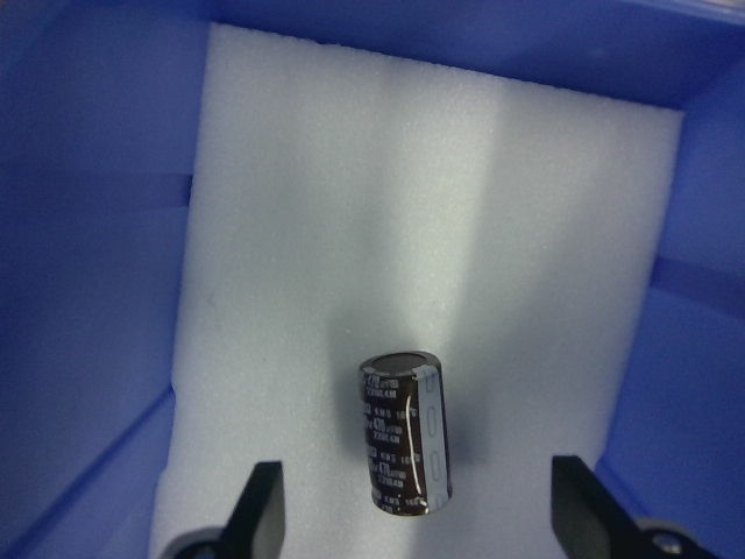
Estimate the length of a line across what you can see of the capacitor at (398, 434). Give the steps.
Actual size ~ 3.1 cm
Opposite edges: (366, 437), (446, 430)
Size in the image = sqrt((446 - 366)**2 + (437 - 430)**2) = 80 px
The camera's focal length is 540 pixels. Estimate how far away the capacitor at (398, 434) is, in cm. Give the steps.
Depth = focal length * actual size / size in the image = 540 * 3.1 / 80 = 20.9 cm
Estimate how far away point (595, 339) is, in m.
0.221
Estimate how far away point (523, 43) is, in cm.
18.4
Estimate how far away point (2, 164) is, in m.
0.113
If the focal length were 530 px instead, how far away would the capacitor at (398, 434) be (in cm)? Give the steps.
Depth = focal length * actual size / size in the image = 530 * 3.1 / 80 = 20.5 cm
